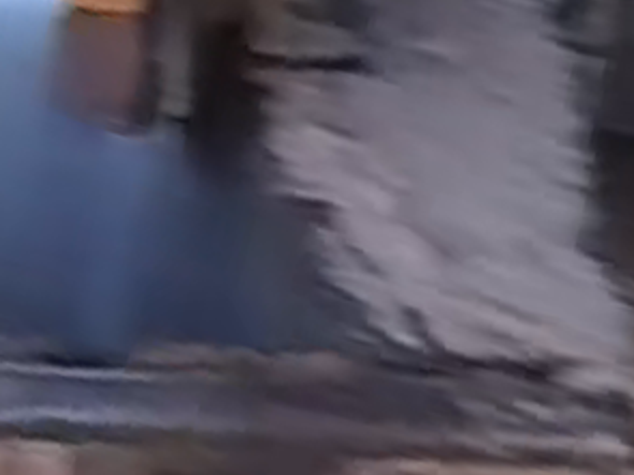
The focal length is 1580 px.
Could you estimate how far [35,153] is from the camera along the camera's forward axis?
1195mm

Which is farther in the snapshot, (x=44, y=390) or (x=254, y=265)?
(x=254, y=265)

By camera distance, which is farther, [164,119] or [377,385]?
[164,119]

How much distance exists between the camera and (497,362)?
1.061m

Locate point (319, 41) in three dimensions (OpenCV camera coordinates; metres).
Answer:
(0.002, -0.167, 1.353)

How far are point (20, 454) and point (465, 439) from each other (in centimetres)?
44.5

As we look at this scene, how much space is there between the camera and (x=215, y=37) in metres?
1.279

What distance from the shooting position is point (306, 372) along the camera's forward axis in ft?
3.341

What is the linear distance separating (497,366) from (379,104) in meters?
0.306

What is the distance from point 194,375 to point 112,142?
0.311m

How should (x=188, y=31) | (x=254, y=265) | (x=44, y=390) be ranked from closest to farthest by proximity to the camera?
1. (x=44, y=390)
2. (x=254, y=265)
3. (x=188, y=31)

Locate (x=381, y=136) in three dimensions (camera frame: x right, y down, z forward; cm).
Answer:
(4.9, -7.8, 122.2)

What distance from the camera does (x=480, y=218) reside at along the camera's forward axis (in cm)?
114.6

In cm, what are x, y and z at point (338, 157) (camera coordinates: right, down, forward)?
(1.6, -6.0, 119.3)

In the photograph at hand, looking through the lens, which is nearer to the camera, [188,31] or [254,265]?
[254,265]

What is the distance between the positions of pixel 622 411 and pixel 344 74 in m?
0.408

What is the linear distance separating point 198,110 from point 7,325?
315 mm

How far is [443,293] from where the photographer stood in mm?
1086

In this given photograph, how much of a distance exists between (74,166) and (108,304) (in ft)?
0.624

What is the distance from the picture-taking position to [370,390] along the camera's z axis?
1.022 metres

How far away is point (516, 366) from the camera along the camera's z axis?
1058mm

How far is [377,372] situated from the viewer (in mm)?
1025

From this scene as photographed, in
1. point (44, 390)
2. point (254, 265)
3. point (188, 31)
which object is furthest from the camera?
point (188, 31)
